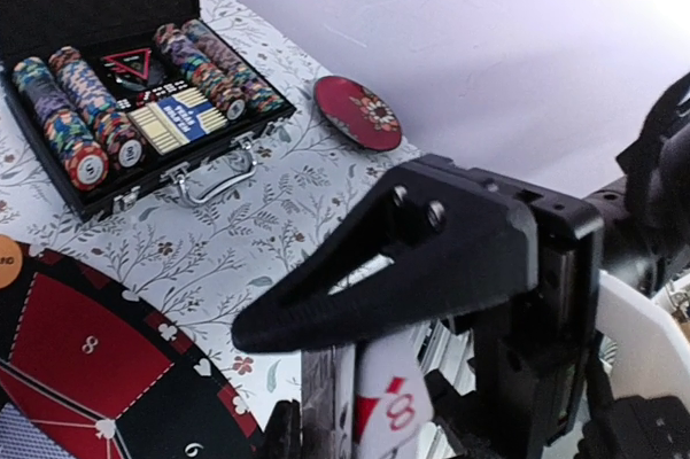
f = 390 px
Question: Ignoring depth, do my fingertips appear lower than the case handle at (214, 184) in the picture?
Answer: Yes.

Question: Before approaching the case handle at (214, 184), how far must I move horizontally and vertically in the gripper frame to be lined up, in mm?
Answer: The gripper should go 111 millimeters left and 51 millimeters down.

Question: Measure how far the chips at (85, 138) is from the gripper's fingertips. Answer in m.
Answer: Around 0.317 meters to the chips at (85, 138).

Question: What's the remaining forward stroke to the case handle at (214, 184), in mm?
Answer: Approximately 311 millimeters.

